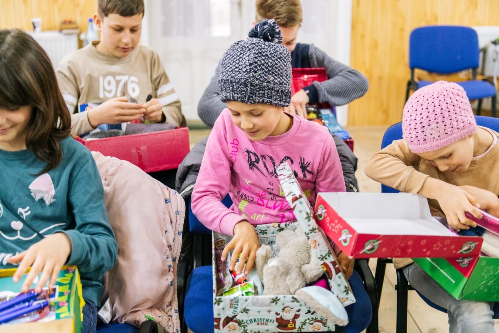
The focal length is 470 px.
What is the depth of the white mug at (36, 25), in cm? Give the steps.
Edges: (36, 17), (36, 32)
True size ≈ 12.2 cm
Size in pixels = 32 - 17 = 15 px
Distance from the camera = focal length · true size / size in pixels = 470 · 12.2 / 15 = 382.3 cm
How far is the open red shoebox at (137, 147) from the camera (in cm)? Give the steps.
Edges: (84, 144), (188, 130)
True size ≈ 35.0 cm
Size in pixels = √((188 - 84)² + (144 - 130)²) = 105 px
Distance from the camera = focal length · true size / size in pixels = 470 · 35.0 / 105 = 156.7 cm
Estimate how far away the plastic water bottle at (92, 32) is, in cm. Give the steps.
Edges: (92, 18), (85, 46)
True size ≈ 23.3 cm
Size in pixels = √((92 - 85)² + (46 - 18)²) = 29 px
Distance from the camera = focal length · true size / size in pixels = 470 · 23.3 / 29 = 377.6 cm
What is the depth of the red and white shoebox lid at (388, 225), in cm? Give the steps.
Edges: (329, 238), (481, 238)
True size ≈ 32.0 cm
Size in pixels = 481 - 329 = 152 px
Distance from the camera = focal length · true size / size in pixels = 470 · 32.0 / 152 = 98.9 cm
